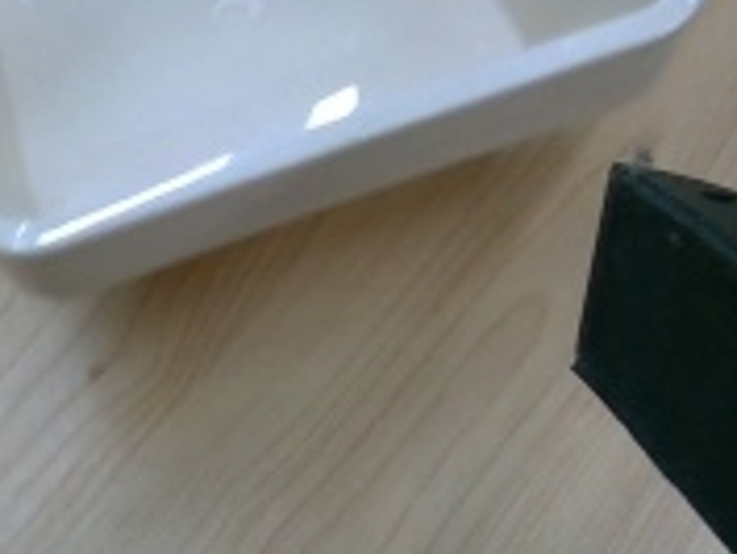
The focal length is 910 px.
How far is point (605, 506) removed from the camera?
0.180m

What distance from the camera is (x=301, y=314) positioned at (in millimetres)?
198

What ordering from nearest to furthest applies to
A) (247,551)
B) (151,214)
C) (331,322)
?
(151,214), (247,551), (331,322)

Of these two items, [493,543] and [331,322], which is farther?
[331,322]

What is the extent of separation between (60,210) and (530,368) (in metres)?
0.112

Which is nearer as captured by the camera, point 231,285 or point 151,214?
point 151,214

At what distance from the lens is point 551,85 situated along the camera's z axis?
6.62 inches

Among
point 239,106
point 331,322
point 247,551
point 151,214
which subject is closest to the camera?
point 151,214

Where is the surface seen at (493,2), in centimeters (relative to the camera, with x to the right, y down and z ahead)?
(3.1, -7.0, 23.9)

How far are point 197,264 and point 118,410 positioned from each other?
0.038 meters

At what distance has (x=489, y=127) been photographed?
0.171 metres

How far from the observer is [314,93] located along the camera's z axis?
0.740 ft

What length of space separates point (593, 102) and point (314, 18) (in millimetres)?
88

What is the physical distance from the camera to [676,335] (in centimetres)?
9.3

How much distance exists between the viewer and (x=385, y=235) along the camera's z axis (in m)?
0.208

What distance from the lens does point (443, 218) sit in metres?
0.210

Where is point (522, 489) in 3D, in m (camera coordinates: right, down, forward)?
(0.028, 0.040, 0.181)

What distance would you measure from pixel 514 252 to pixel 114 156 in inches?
3.82

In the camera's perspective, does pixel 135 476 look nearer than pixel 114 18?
Yes

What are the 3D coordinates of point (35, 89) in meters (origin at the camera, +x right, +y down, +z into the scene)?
(-0.088, -0.050, 0.227)

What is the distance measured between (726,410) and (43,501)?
0.137m

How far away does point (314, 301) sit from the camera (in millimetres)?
200

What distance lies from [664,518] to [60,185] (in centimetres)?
14.7
